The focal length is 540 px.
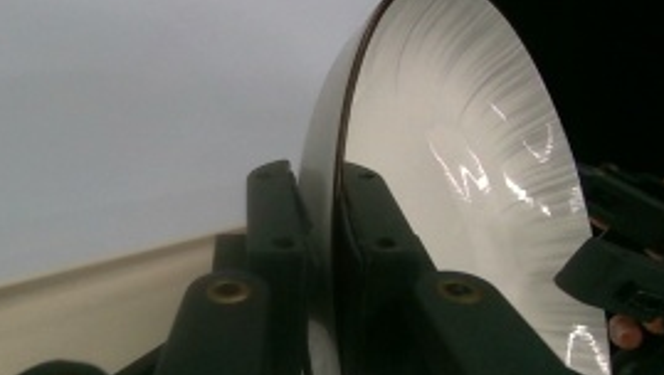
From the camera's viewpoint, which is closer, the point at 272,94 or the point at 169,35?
the point at 169,35

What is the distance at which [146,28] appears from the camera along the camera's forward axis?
0.295 metres

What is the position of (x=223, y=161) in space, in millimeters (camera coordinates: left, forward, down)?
(62, 297, -15)

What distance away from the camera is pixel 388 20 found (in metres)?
0.168

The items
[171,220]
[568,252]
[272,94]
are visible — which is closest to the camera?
[568,252]

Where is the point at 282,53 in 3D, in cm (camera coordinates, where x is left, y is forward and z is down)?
(3.6, 38.3, -9.7)

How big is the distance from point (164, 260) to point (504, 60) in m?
0.165

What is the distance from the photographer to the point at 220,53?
1.092ft

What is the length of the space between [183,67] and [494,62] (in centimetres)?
17.6

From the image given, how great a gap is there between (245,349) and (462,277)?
0.032 metres

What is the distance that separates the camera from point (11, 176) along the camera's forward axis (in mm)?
205

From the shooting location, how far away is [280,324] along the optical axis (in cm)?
7.8

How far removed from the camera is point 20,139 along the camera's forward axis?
21.4 cm

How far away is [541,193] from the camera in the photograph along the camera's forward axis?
0.228 meters

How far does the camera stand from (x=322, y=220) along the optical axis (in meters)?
0.092

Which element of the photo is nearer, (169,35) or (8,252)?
(8,252)

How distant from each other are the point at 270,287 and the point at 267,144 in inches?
10.21

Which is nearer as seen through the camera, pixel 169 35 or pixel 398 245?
pixel 398 245

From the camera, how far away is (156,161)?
0.862 ft

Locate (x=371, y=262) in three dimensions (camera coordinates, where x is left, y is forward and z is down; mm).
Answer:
(-5, 76, 10)

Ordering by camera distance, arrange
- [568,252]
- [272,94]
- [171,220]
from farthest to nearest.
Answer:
[272,94] > [171,220] > [568,252]

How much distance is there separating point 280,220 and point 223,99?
0.802 feet

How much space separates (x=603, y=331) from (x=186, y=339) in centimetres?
19.3
